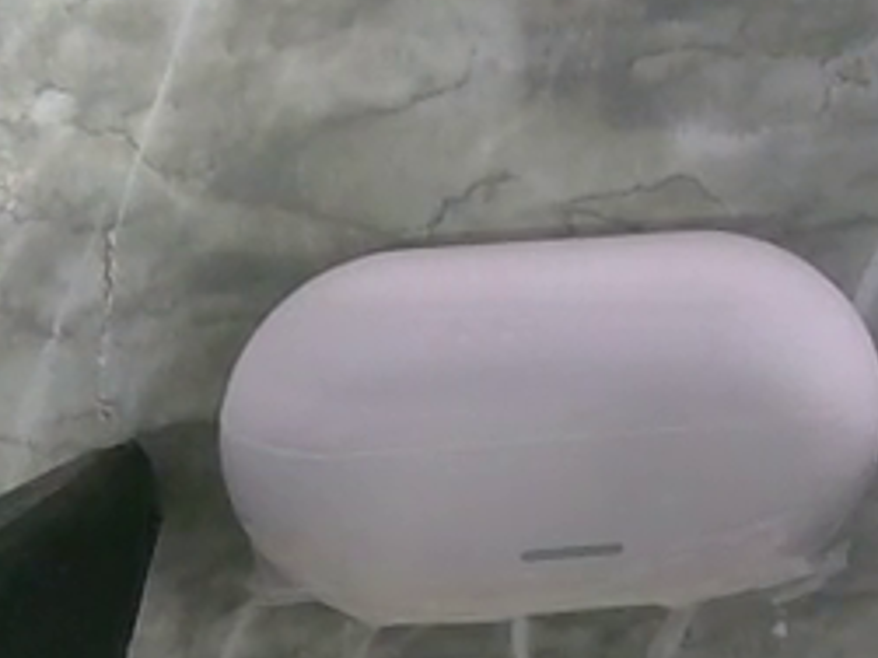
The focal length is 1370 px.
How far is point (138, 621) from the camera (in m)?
0.160
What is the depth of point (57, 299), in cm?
14.5
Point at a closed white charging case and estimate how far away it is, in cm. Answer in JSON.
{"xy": [547, 421], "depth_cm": 13.0}
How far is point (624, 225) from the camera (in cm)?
14.9
